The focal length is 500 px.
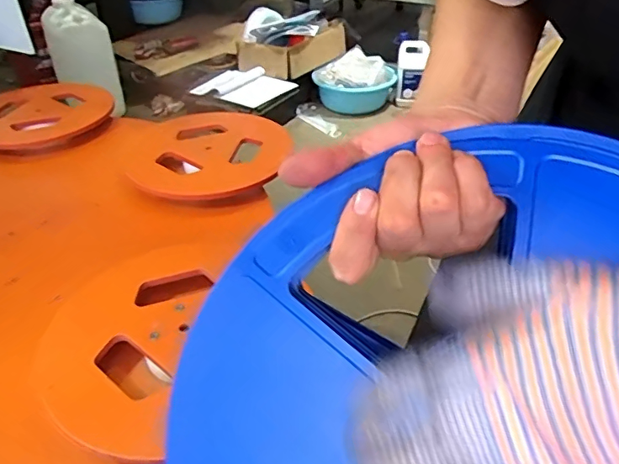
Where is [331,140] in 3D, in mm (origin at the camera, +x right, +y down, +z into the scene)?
(93, -383, 2105)

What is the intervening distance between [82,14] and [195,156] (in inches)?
65.58

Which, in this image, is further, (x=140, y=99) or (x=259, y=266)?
(x=140, y=99)

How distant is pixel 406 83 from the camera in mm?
2209

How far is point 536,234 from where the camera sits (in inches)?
9.85

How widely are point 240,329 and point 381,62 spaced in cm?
206.0

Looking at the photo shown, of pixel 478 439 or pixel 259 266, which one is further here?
pixel 259 266

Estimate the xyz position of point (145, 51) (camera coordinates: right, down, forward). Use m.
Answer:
(-0.762, -0.835, 2.300)

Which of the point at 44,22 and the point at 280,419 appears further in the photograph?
the point at 44,22

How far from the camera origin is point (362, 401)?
0.24m

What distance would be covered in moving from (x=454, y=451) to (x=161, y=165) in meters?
0.67

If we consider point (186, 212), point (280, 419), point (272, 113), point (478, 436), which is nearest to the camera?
point (478, 436)

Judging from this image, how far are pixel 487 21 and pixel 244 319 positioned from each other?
23.2 cm

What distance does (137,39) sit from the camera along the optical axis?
2383mm

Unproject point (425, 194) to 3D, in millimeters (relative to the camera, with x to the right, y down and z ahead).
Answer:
(55, -18, 238)

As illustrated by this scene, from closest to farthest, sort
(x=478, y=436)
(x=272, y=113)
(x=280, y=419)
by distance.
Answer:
(x=478, y=436) < (x=280, y=419) < (x=272, y=113)

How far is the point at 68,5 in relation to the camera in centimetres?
208.1

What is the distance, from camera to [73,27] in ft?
6.58

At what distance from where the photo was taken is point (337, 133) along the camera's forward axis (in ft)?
6.78

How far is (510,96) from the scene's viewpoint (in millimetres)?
303

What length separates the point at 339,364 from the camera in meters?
0.25

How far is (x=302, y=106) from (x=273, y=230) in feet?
6.52
